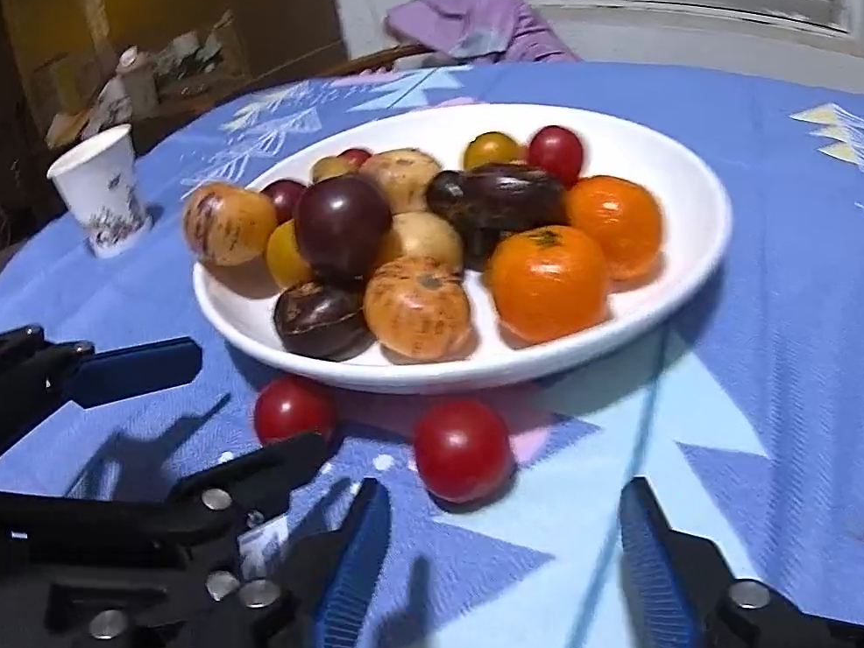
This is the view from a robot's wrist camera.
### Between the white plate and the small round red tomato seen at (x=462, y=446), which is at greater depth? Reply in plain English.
Between the small round red tomato seen at (x=462, y=446) and the white plate, the one that lies farther from the camera is the white plate.

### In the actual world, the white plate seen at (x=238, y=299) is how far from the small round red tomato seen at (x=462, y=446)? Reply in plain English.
The distance separating the white plate seen at (x=238, y=299) and the small round red tomato seen at (x=462, y=446) is roughly 0.139 meters.

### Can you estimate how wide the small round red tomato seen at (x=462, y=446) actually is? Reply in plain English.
The width of the small round red tomato seen at (x=462, y=446) is 0.028 meters.

